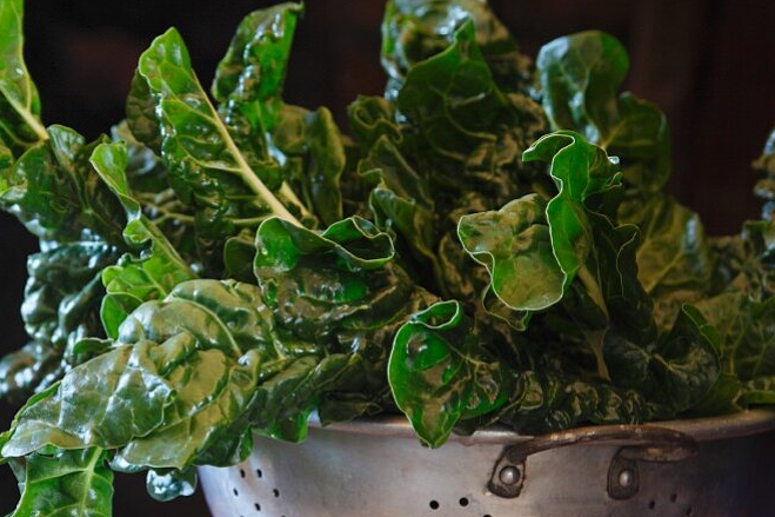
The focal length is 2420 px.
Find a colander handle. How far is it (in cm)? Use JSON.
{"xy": [605, 436], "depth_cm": 98.5}
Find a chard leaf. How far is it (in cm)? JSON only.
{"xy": [181, 384], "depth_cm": 93.0}
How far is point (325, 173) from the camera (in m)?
1.076
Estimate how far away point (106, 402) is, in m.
0.926
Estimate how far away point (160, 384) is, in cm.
92.5
